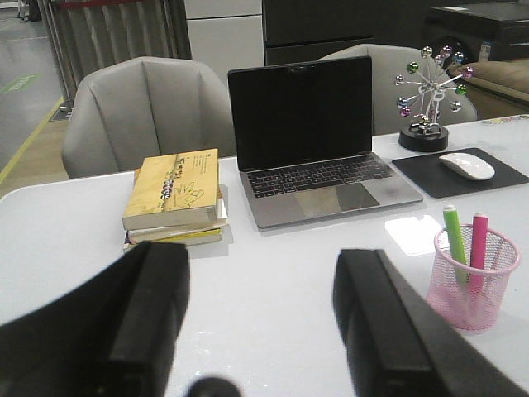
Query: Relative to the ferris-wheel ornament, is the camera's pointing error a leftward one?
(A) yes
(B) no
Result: A
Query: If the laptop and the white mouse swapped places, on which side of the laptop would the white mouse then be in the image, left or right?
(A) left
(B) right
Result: A
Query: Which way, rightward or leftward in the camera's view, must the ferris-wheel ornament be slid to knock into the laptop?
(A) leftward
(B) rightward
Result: A
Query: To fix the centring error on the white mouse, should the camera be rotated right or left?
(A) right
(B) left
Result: A
